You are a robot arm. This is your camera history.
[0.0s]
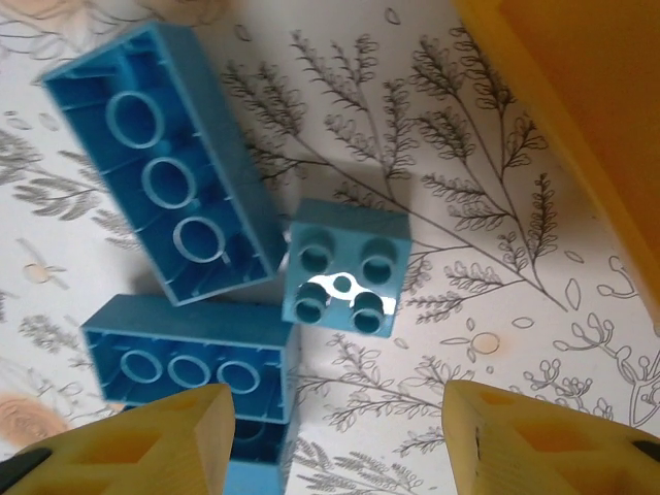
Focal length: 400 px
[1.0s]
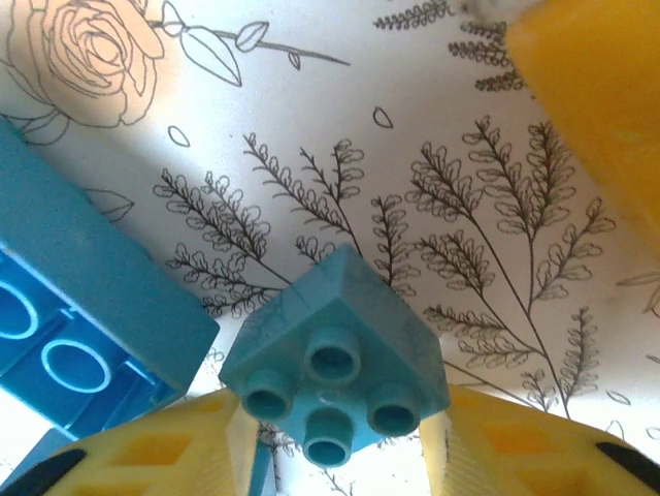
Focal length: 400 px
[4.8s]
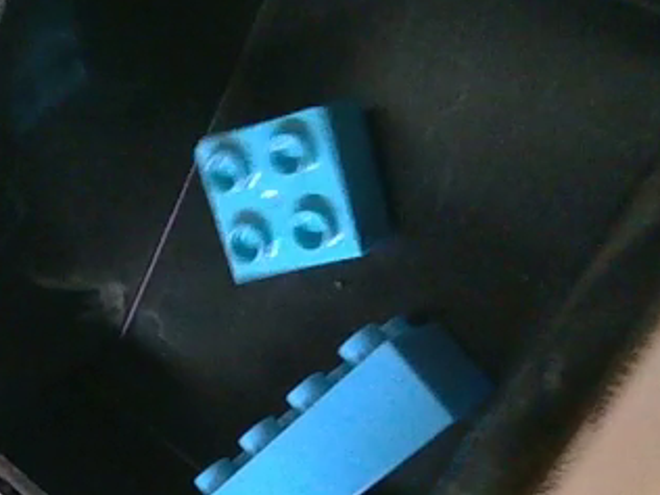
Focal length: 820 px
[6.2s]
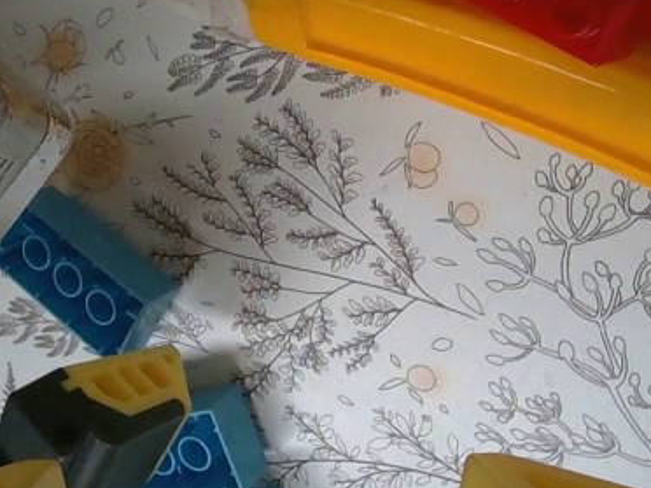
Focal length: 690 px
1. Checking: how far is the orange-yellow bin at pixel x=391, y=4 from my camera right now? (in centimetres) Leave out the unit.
15.0
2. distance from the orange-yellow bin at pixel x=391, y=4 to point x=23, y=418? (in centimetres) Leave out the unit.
12.3
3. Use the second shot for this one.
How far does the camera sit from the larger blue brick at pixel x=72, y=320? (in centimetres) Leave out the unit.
7.4
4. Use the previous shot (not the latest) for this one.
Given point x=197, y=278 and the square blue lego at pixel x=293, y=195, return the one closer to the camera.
square blue lego at pixel x=293, y=195
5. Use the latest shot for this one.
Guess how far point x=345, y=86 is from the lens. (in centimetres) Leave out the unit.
20.3
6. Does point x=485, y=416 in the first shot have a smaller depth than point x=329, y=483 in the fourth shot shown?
Yes.
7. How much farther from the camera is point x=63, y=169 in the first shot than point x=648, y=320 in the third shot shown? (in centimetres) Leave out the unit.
2.8
